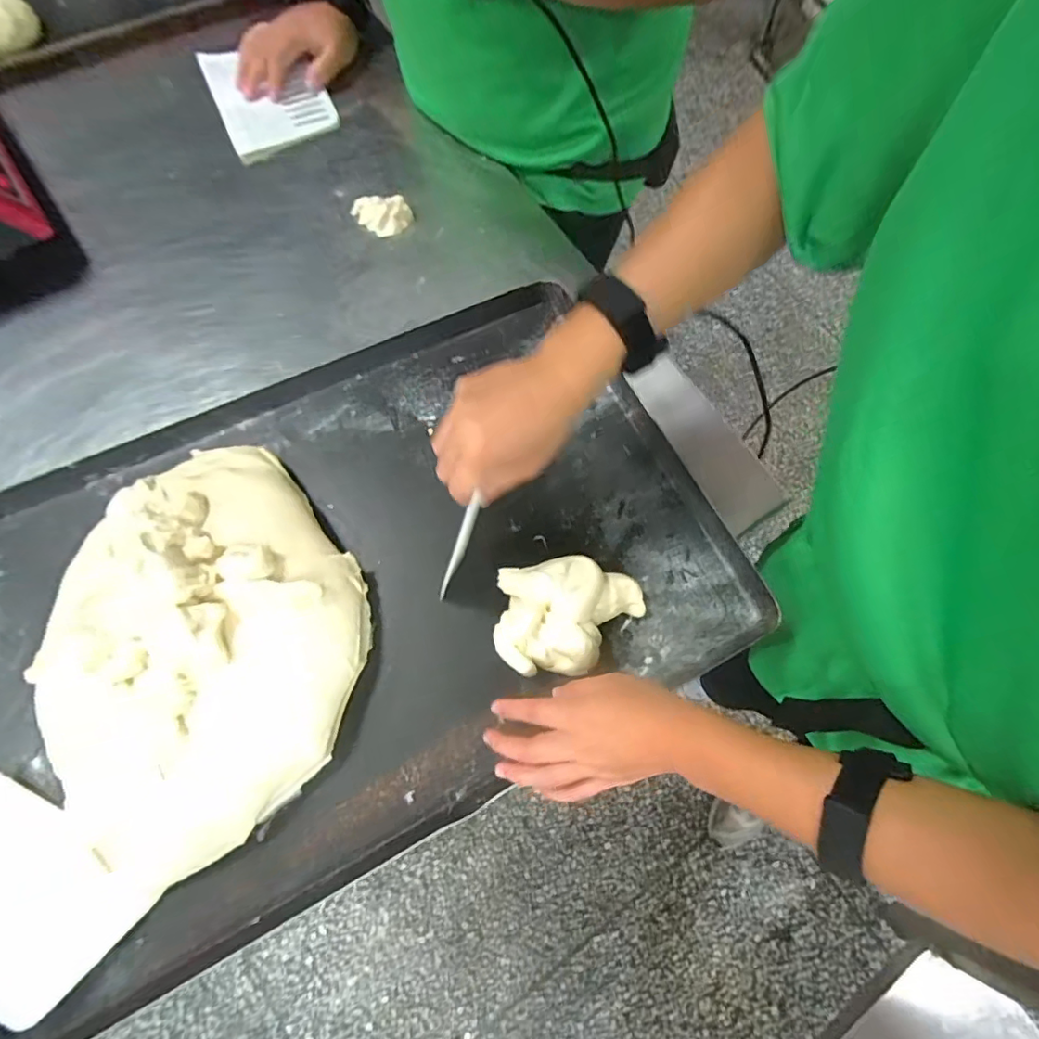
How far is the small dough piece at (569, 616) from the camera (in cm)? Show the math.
Endpoints: (500, 616), (644, 616)
Physical size ≈ 11.3 cm
Size in the image = 644 - 500 = 144 px
Focal length ≈ 540 px
Distance = focal length · physical size / size in the image = 540 · 11.3 / 144 = 42.4 cm
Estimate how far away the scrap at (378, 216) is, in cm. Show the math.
Endpoints: (350, 214), (413, 214)
Physical size ≈ 6.5 cm
Size in the image = 413 - 350 = 63 px
Distance = focal length · physical size / size in the image = 540 · 6.5 / 63 = 55.7 cm
